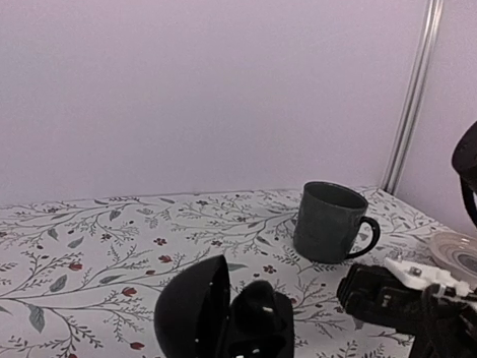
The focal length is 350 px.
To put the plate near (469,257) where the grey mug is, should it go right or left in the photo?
left

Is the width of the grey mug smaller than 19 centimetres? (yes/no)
yes

